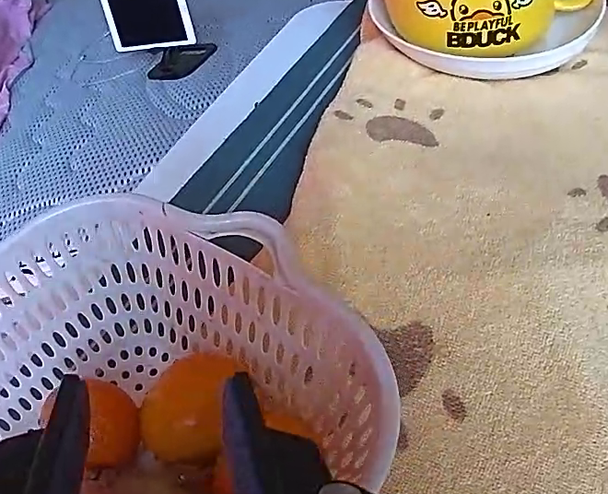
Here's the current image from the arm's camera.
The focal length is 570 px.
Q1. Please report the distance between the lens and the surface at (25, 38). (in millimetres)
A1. 1751 millimetres

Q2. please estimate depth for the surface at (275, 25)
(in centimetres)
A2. 133 centimetres

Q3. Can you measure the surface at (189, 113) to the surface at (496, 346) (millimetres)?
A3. 950 millimetres

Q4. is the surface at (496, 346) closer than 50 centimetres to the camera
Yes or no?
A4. Yes

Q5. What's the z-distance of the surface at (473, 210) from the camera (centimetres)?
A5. 27 centimetres

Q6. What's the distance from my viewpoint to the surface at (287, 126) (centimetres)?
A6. 38 centimetres

